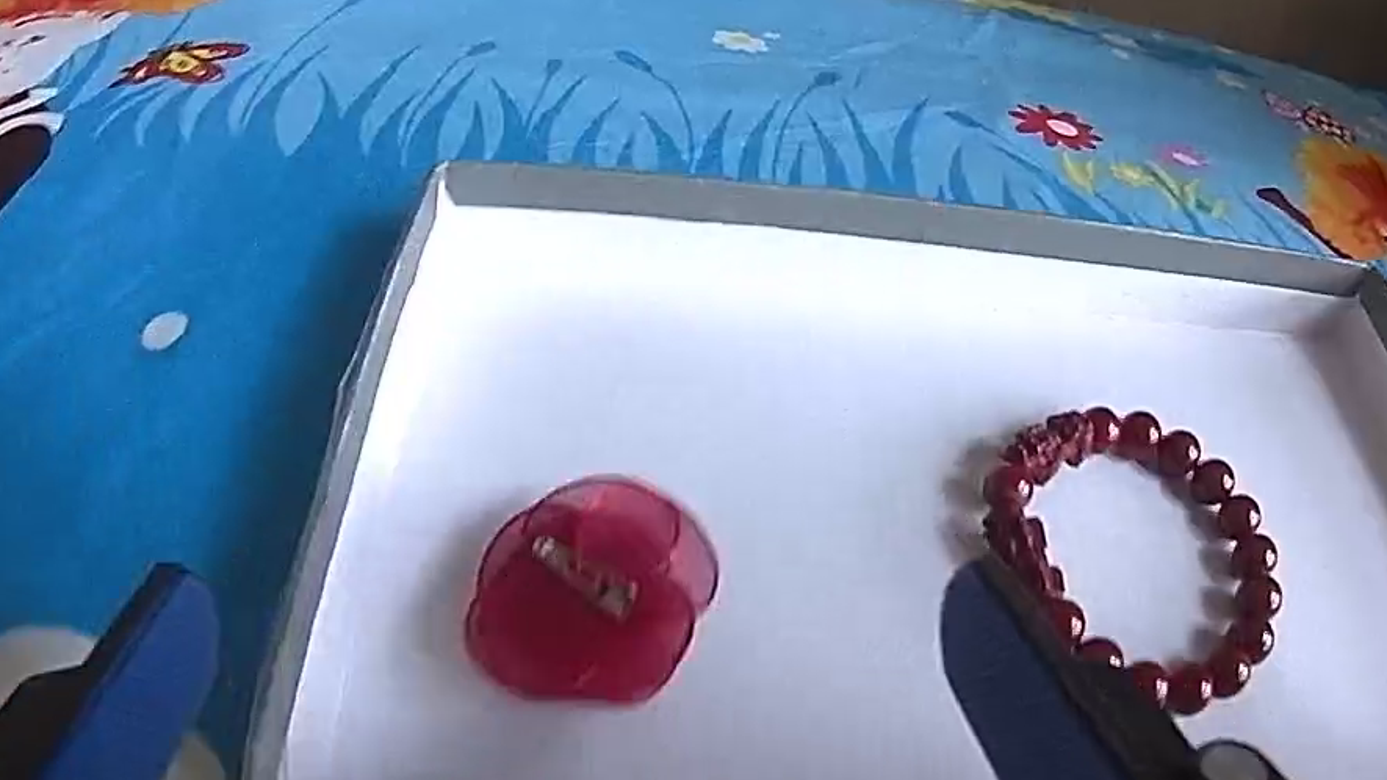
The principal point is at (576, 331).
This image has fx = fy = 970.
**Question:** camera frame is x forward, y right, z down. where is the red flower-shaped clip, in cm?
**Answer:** (15.5, 0.2, 4.6)

